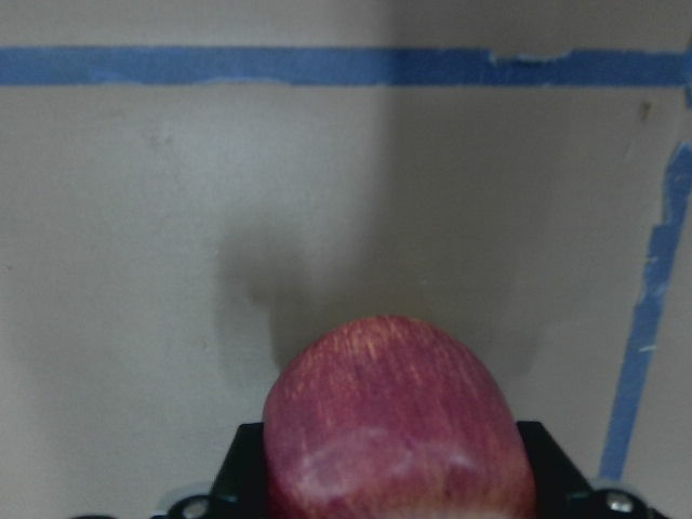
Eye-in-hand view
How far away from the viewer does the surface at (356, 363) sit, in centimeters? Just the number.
13.8

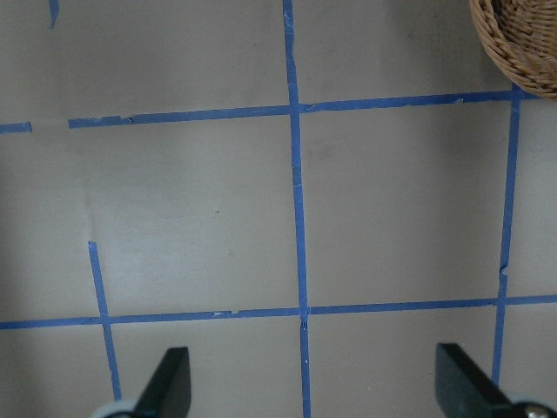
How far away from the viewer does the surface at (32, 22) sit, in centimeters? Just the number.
42.1

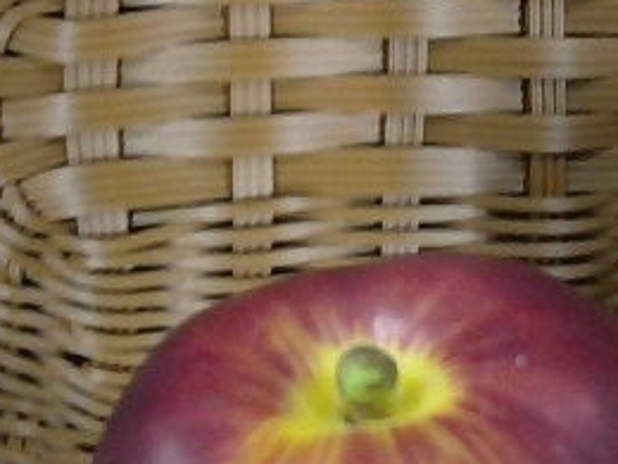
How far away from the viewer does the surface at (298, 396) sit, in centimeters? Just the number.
13.0

